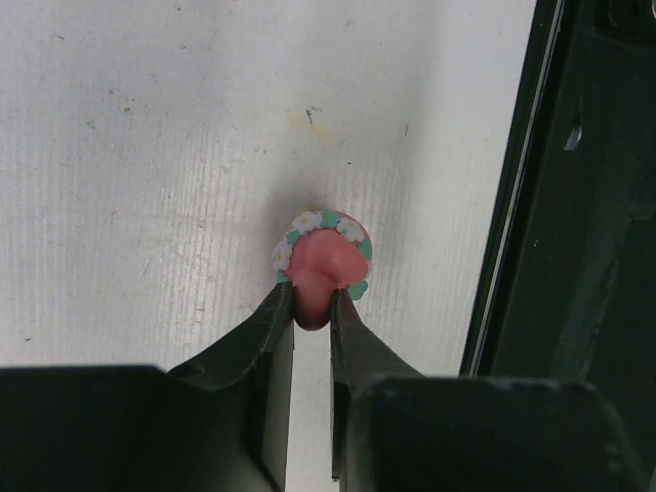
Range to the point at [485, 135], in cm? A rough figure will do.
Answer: 21
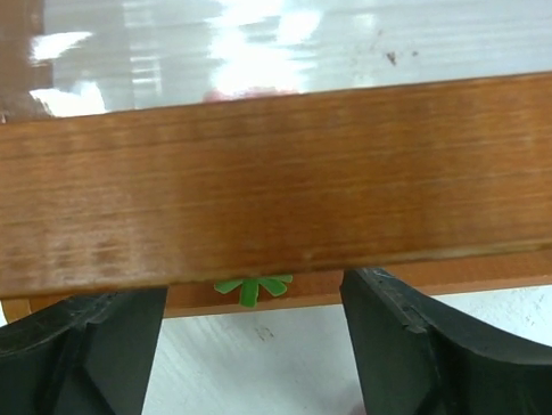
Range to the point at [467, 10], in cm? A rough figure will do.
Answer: 20
